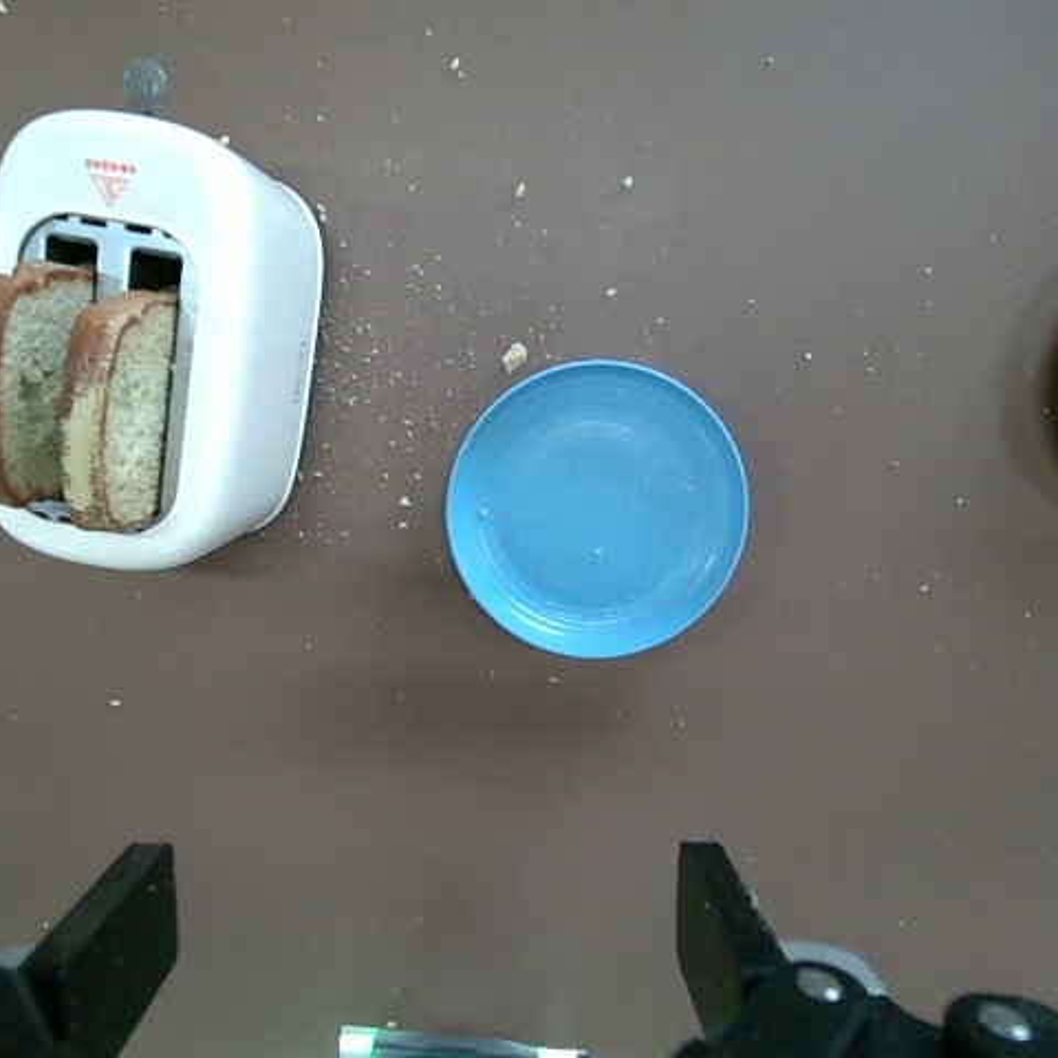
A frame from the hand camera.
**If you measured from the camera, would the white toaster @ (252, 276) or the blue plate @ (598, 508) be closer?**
Going with the white toaster.

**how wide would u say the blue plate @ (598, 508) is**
The blue plate @ (598, 508): about 198mm.

